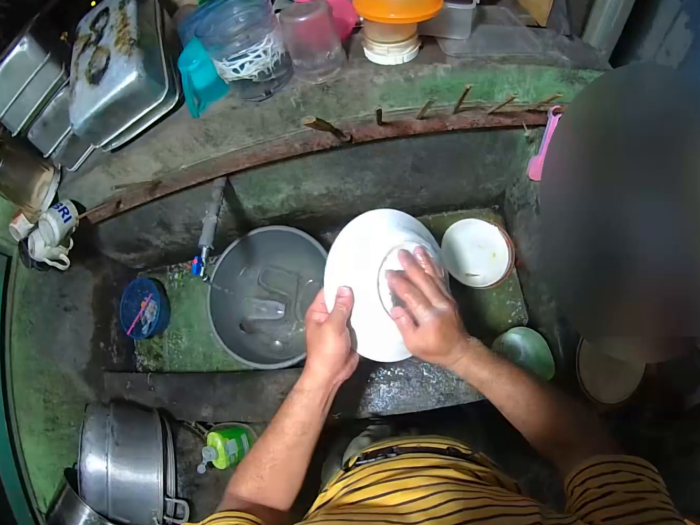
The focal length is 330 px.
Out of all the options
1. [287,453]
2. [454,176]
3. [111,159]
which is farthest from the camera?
[454,176]

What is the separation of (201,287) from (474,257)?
892mm

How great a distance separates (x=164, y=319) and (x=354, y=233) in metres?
0.935

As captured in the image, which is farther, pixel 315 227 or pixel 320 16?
pixel 315 227

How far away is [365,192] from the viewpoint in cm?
80.0

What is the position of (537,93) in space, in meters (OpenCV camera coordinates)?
(0.342, -0.323, 0.477)

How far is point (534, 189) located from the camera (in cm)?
66.5

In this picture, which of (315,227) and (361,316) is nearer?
(361,316)

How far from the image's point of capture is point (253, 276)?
3.095ft

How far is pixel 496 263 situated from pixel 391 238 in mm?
563

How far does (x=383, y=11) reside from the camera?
322 mm

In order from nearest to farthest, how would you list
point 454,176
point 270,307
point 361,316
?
point 361,316 < point 454,176 < point 270,307

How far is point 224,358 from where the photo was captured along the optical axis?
96.0 centimetres

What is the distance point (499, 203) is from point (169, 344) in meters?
1.199

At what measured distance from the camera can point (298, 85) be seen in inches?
18.33

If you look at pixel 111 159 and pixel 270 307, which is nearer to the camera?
pixel 111 159

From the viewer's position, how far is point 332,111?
0.526 m

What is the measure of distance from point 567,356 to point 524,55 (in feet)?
2.061

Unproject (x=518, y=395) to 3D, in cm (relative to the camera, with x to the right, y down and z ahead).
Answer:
(20.9, 17.0, 34.7)

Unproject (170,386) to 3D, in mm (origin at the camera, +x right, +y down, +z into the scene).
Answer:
(-510, 340, 764)

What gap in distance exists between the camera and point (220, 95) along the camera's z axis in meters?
0.474

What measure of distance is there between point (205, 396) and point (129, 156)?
59.5 centimetres

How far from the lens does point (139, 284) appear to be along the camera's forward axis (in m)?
1.063
